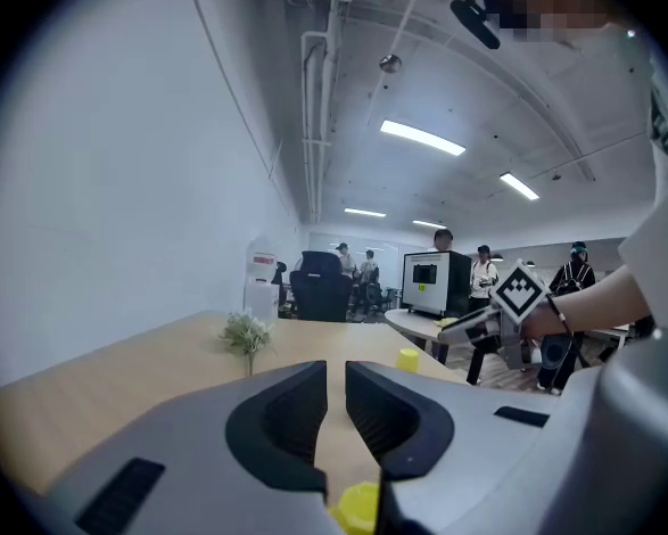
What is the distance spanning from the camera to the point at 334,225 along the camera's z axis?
5.218 meters

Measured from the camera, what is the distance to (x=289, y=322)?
2.640ft

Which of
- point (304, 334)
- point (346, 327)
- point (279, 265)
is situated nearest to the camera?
point (304, 334)

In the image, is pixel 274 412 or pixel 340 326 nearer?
pixel 274 412

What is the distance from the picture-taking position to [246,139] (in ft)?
3.896

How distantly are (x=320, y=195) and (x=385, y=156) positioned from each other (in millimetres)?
1767

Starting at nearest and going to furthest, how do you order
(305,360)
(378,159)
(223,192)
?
(305,360) < (223,192) < (378,159)

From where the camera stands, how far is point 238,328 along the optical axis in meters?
0.473

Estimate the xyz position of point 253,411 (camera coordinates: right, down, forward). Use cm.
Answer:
(-3.7, 6.4, 5.9)

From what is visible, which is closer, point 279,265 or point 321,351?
point 321,351

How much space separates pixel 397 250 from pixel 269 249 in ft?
15.092

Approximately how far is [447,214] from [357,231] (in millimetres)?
3325

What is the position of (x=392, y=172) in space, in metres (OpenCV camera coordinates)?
(1.504, -2.532, 4.071)

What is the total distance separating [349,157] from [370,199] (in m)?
1.795

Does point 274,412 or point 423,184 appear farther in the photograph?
point 423,184

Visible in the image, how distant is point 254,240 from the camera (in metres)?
1.661

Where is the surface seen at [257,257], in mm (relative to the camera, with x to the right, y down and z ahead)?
(-762, -101, 1641)

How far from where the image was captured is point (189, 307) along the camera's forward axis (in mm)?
789

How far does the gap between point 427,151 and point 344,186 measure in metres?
2.971

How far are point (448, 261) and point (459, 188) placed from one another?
470.5 cm

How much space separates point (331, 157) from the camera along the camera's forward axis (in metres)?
3.834

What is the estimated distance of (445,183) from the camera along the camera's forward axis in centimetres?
398.9

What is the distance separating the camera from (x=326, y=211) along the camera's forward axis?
17.243 ft
